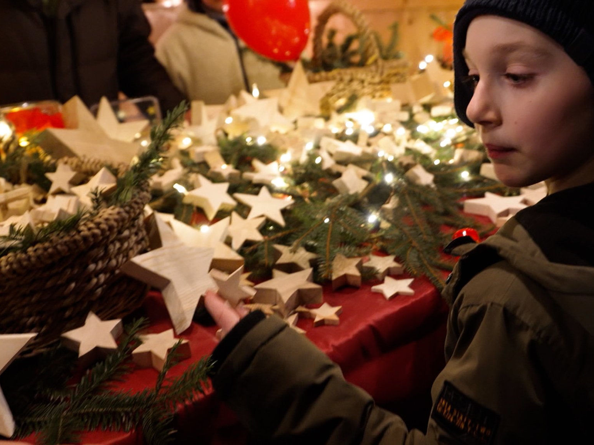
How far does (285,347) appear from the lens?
2.55 feet

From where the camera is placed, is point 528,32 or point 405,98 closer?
point 528,32

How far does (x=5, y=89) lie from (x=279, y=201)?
1.60 metres

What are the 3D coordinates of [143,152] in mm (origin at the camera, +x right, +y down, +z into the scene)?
(-255, -117, 906)

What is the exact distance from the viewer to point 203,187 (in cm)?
129

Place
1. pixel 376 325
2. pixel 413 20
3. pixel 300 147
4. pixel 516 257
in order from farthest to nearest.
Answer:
pixel 413 20, pixel 300 147, pixel 376 325, pixel 516 257

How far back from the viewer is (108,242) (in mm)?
826

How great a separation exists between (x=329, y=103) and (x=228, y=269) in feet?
3.89

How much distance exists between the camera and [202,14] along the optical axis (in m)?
2.88

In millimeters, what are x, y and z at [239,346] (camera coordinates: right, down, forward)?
(-83, 181, 781)

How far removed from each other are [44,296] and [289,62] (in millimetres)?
1950

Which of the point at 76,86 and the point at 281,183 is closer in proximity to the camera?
the point at 281,183

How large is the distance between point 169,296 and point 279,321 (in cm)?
22

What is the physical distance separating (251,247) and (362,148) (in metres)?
0.60

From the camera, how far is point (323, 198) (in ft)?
4.31

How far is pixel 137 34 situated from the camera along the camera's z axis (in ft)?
8.95

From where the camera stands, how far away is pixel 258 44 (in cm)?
215

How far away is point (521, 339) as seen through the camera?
1.88ft

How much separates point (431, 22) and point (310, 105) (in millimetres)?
1878

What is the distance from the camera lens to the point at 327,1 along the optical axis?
354cm

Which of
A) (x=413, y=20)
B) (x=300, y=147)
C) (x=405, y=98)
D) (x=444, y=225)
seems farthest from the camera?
(x=413, y=20)

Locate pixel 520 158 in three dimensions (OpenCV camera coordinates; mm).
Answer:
(281, -81, 650)
